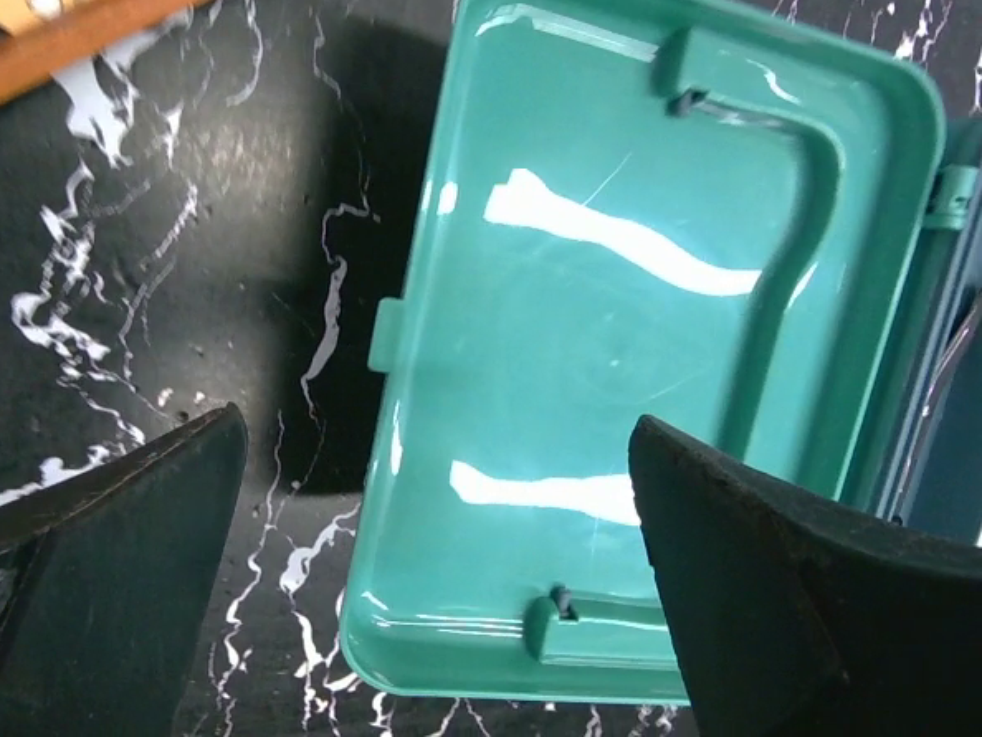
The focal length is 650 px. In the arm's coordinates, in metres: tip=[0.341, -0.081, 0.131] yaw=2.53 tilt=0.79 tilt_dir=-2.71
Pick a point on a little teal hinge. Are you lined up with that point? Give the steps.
Little teal hinge: at (946, 212)
Spot straight below the gripper: (382, 392)
Offset right in the picture ≈ 0.165 m
Offset up in the picture ≈ 0.050 m
Picture right, in the arm's axes = (cos(yaw), sin(yaw)) = (cos(2.53), sin(2.53)) = (-0.819, 0.574)
Picture up, in the arm's axes = (-sin(yaw), cos(yaw)) = (-0.574, -0.819)
Move = offset right × picture right + offset up × picture up = 0.165 × (-0.819, 0.574) + 0.050 × (-0.574, -0.819) = (-0.164, 0.054) m
Target = tip + move = (0.341, -0.081) + (-0.164, 0.054) = (0.177, -0.027) m
Distance to move = √((-0.164)² + 0.054²) = 0.173 m
Lined up (within 0.02 m)? 0.173 ≥ 0.02, so no
